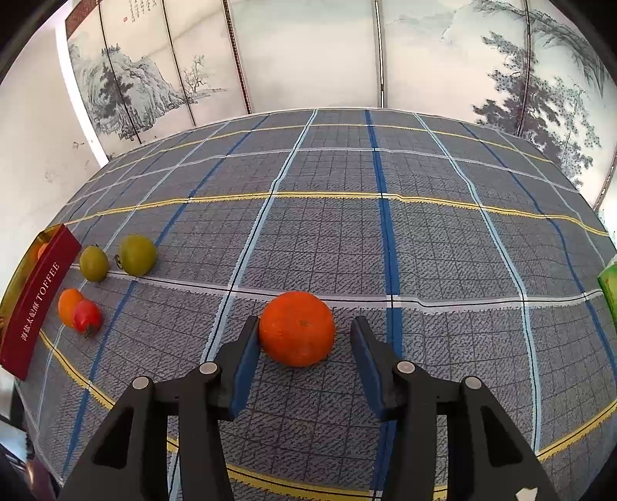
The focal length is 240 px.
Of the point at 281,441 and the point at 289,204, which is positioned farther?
the point at 289,204

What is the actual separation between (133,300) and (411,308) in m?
0.208

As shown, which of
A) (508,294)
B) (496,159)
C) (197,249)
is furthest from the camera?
(496,159)

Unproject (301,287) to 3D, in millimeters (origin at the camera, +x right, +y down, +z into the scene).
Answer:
(-3, 16, 149)

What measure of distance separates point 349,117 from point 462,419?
1.475ft

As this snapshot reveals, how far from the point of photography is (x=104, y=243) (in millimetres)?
223

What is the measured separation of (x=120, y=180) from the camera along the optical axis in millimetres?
373

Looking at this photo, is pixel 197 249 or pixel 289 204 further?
pixel 289 204

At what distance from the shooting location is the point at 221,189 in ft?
0.809

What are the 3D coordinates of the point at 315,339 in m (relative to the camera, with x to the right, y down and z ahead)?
(0.004, 0.034, 0.101)

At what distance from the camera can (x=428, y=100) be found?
1.843 ft

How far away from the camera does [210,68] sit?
68.2 cm

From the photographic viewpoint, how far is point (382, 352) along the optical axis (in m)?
0.087

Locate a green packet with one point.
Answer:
[609, 289]

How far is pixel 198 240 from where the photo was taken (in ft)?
0.635

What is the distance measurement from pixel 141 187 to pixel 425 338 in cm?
42.5

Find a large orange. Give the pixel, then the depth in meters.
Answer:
(297,328), 0.101 meters

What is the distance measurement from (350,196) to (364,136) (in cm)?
16.2

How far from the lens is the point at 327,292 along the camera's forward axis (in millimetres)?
145
